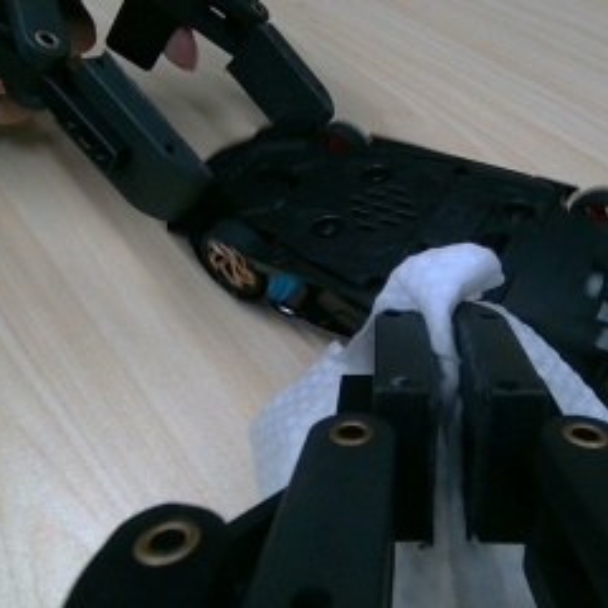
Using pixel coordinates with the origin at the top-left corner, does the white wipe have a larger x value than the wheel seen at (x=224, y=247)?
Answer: yes
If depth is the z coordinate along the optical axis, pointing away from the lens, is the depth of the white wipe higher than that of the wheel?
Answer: no
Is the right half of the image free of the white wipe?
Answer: no
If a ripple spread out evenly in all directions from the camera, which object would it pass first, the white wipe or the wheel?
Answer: the white wipe
